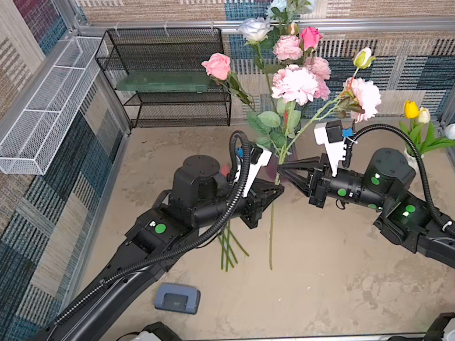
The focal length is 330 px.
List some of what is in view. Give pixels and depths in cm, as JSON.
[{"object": "white wire mesh basket", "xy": [59, 92], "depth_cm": 83.2}, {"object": "grey blue small case", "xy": [179, 298], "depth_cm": 82.2}, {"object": "yellow tulip", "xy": [411, 110], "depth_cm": 83.3}, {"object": "green mat on shelf", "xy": [142, 80], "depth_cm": 99.5}, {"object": "cream white tulip", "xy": [424, 116], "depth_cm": 82.8}, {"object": "white tulip bud", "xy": [453, 130], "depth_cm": 78.3}]
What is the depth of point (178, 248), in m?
0.48
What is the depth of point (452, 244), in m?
0.50
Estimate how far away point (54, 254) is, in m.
0.85
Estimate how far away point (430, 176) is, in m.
1.07
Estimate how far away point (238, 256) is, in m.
0.91
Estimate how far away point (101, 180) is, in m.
1.10
